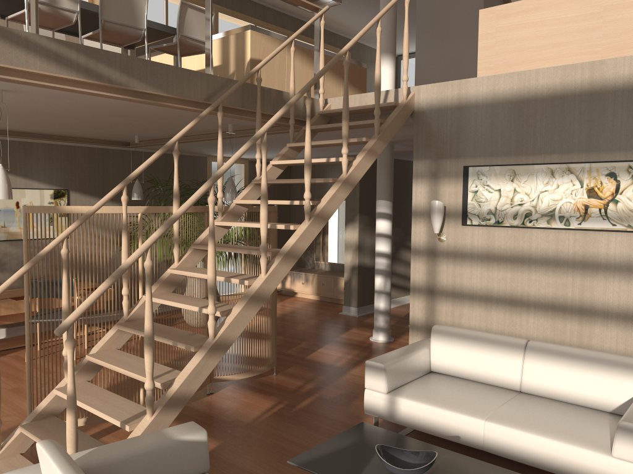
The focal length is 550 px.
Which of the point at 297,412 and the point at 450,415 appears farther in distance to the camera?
the point at 297,412

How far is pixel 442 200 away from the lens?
4.64 meters

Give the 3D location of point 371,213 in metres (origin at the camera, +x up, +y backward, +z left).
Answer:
(0.35, -8.22, -0.82)

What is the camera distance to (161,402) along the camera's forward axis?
298 cm

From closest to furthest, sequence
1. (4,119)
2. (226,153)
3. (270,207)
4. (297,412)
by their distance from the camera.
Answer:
(297,412)
(270,207)
(4,119)
(226,153)

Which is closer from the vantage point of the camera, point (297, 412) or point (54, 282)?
point (54, 282)

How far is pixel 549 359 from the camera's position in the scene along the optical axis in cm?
368

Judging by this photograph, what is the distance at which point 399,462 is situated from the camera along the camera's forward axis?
288 centimetres

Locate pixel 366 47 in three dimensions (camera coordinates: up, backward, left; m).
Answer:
(4.12, -11.88, -1.08)

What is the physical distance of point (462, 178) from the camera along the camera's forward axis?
4.52 meters

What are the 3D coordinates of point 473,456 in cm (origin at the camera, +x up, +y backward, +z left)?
(-147, -367, -105)

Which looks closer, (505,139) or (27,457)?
(27,457)

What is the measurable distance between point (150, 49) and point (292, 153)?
1.74 metres

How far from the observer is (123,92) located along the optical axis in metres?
3.88

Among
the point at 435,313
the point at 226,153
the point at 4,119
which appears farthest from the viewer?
the point at 226,153

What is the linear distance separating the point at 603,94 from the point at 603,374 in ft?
6.26

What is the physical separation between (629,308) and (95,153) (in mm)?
6423

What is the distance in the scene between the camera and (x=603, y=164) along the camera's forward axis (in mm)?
3822

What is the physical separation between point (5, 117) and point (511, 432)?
17.3ft

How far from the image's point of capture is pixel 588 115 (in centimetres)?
389

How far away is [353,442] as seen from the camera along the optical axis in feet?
10.4

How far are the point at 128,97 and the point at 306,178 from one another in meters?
1.39

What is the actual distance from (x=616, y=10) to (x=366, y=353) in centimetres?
399
